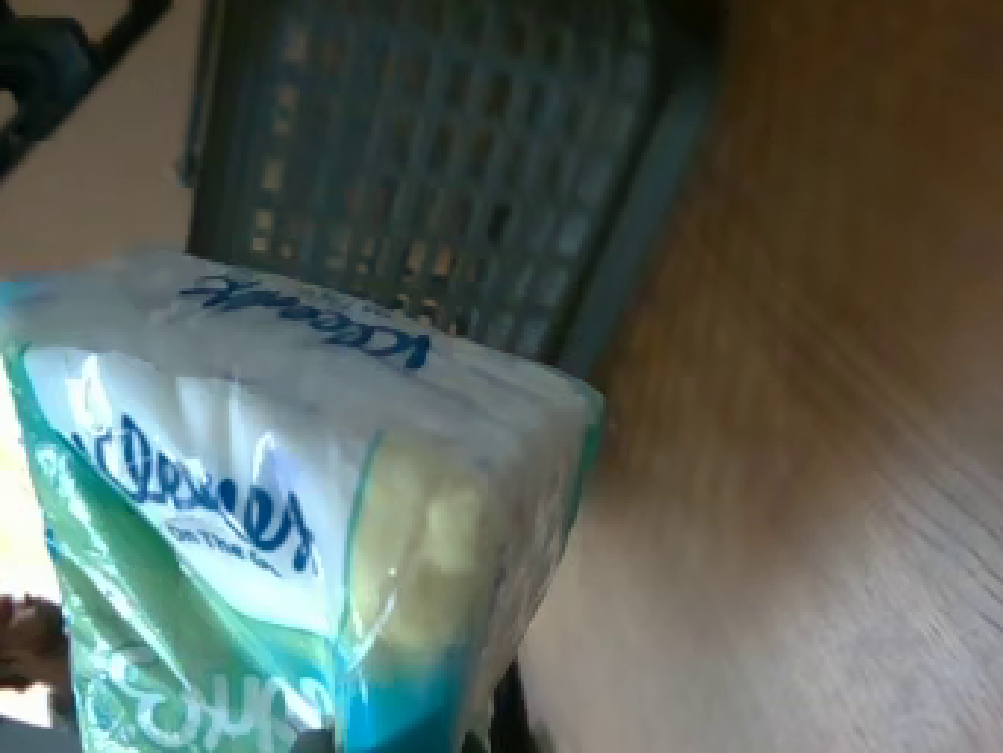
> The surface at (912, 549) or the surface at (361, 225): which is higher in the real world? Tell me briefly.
It's the surface at (361, 225).
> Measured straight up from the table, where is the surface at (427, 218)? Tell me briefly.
It's 144 millimetres up.
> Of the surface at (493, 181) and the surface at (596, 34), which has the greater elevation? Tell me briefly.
The surface at (493, 181) is higher.
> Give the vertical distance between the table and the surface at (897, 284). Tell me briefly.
It's 0 millimetres up.
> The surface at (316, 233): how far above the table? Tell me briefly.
Its height is 205 millimetres.
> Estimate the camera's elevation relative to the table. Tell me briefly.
The camera is at 225 millimetres.
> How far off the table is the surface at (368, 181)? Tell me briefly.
It's 183 millimetres up.
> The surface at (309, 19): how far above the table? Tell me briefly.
It's 234 millimetres up.
